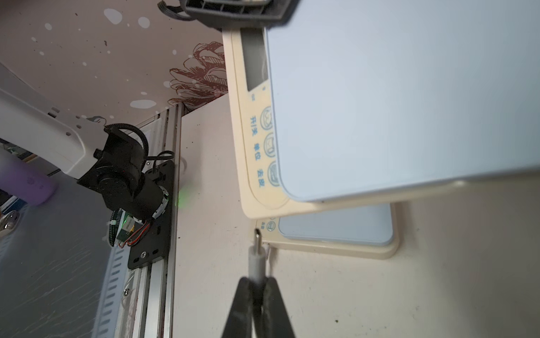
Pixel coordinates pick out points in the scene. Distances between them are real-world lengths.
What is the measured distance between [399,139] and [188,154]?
47.7 centimetres

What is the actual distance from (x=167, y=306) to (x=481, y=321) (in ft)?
1.116

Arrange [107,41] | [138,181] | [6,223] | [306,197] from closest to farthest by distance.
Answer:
[306,197] < [138,181] < [107,41] < [6,223]

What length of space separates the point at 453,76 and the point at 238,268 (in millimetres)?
310

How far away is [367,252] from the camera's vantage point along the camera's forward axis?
0.267 m

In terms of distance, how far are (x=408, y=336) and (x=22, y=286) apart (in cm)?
64.0

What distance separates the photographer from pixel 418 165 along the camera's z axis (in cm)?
6.7

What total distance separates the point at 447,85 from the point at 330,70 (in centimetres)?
3.6

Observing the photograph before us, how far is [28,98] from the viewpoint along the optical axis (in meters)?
0.269

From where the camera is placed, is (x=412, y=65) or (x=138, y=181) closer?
(x=412, y=65)

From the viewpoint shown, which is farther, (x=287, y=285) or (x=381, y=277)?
(x=287, y=285)

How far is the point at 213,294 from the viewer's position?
317mm

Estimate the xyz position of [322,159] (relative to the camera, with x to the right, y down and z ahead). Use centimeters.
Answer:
(1.9, -0.4, 8.9)

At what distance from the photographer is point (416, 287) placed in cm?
25.1

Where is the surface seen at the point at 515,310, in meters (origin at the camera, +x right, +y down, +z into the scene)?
(0.204, 0.109, 0.221)

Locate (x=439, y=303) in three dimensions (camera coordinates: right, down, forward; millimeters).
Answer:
(155, 115, 239)

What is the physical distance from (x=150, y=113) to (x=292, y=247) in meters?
0.552

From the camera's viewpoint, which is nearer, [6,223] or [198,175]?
[198,175]

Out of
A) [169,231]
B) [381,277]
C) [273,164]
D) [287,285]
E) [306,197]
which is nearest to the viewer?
[306,197]

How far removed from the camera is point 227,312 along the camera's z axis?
29.8 cm

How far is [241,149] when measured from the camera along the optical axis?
0.467 feet

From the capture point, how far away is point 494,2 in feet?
0.202

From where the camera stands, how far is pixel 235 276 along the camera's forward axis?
0.319m
